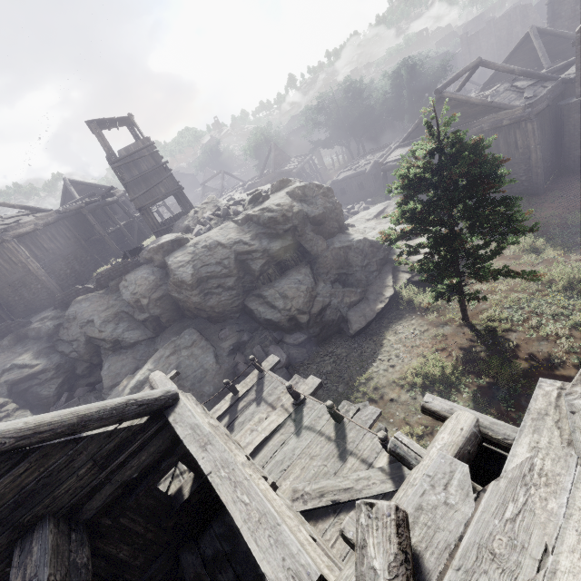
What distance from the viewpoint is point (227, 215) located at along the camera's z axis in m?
17.4

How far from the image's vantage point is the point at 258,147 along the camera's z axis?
52.9 metres

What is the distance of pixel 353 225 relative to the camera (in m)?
21.3

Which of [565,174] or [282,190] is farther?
[565,174]

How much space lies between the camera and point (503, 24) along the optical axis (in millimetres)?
58188

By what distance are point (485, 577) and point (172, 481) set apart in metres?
8.11

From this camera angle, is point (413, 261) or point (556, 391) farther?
point (413, 261)

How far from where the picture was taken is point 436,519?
262cm

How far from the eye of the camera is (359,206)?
26875 millimetres

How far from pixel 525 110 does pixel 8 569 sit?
26.8m

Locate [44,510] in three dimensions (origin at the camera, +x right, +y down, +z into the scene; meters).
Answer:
(-3.86, 3.46, 4.56)

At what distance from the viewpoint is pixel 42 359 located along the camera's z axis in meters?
17.4

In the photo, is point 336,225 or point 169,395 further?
point 336,225

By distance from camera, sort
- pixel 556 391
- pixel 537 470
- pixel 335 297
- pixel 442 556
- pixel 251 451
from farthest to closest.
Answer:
pixel 335 297
pixel 251 451
pixel 556 391
pixel 537 470
pixel 442 556

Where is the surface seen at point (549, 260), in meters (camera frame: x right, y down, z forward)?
(11.84, -1.35, 13.27)

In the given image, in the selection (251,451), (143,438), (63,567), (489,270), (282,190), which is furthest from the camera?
(282,190)

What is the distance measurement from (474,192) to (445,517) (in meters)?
9.25

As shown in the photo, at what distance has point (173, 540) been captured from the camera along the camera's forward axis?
6375 mm

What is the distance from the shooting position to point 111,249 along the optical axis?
27.0 metres

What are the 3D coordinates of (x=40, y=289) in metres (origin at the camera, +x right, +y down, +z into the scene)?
(-17.78, -0.10, 20.66)

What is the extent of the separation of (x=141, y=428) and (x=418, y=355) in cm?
1000

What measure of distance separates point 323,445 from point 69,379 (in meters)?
18.1

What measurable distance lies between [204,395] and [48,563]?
917 centimetres
